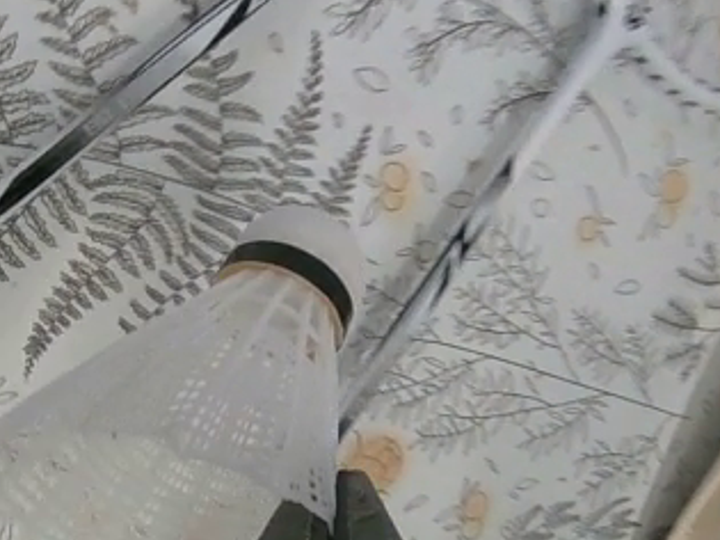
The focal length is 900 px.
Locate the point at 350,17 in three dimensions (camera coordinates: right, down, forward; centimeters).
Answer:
(-0.3, -6.5, 24.4)

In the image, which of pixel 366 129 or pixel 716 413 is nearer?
pixel 366 129

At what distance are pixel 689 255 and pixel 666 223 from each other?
0.058 feet

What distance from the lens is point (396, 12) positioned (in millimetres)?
251

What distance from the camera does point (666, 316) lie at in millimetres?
324

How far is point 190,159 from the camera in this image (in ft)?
0.733

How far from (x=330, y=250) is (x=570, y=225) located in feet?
0.486

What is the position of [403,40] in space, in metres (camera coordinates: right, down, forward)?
(0.012, -0.062, 0.253)

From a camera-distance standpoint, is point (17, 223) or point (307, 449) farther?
point (17, 223)

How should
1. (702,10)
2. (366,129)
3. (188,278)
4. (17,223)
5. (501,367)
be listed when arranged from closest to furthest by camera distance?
(17,223) < (188,278) < (366,129) < (501,367) < (702,10)

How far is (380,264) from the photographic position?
0.840 feet

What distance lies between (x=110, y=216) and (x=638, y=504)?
8.75 inches

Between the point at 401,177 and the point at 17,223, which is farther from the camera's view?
the point at 401,177

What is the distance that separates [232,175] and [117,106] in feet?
0.124

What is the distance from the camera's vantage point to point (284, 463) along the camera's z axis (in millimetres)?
137

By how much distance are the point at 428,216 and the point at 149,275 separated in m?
0.085

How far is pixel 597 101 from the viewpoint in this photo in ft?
0.967

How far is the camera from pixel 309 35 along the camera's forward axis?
23.8 cm

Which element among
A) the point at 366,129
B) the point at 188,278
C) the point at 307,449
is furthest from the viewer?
the point at 366,129

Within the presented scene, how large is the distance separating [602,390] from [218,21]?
18.1 cm

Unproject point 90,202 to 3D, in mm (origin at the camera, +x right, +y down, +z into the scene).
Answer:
(-63, -15, 211)

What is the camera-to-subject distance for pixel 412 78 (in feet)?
0.840

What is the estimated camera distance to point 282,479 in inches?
5.32
